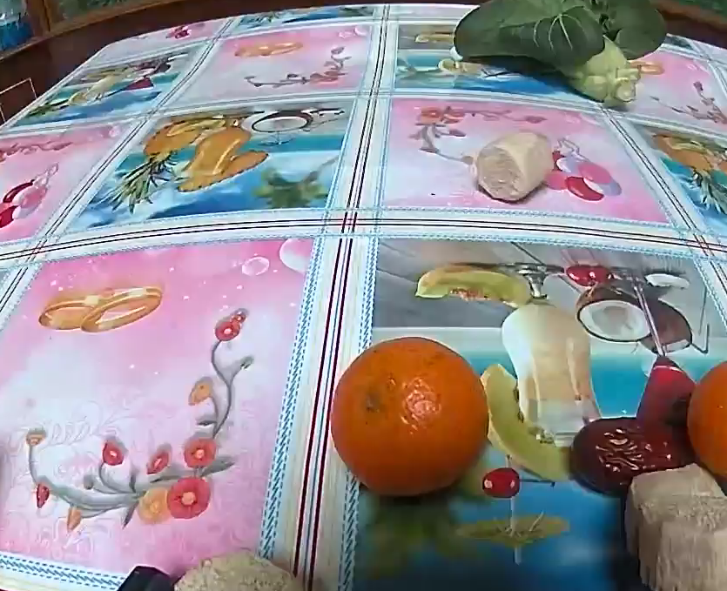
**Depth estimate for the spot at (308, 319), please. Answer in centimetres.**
16.8 cm.

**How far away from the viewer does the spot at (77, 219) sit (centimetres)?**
23.3 cm.

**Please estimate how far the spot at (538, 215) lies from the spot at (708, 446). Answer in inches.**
5.1 in.

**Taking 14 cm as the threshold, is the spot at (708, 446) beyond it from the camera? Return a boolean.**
False

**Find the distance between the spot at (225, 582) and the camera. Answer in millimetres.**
92 mm.

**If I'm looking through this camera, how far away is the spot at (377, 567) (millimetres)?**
107 mm.

